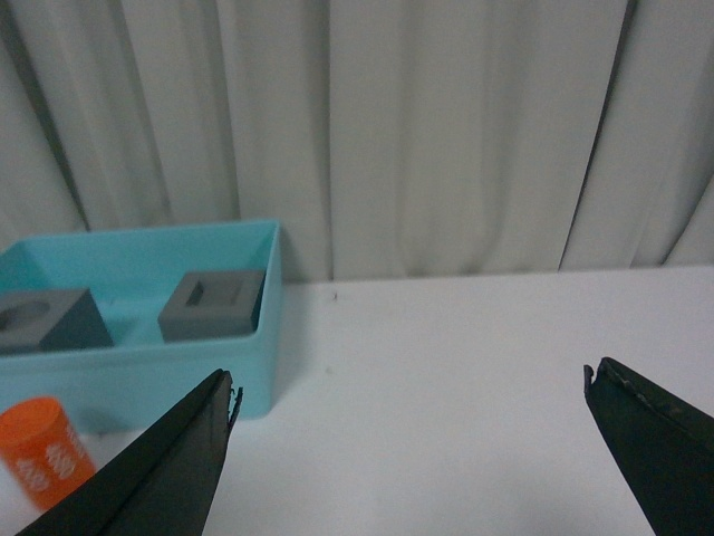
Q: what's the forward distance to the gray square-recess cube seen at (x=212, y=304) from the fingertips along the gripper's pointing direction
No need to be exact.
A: 30 cm
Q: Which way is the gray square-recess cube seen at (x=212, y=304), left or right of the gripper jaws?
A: left
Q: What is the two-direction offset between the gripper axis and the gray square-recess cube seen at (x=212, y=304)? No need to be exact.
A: left: 16 cm and down: 18 cm
